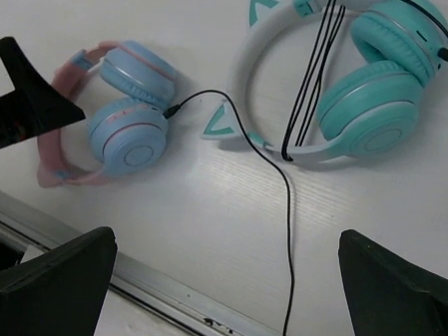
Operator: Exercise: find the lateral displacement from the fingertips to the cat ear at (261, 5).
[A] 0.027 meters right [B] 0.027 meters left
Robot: A
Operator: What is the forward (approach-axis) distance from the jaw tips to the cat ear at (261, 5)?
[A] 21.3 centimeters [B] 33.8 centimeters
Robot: B
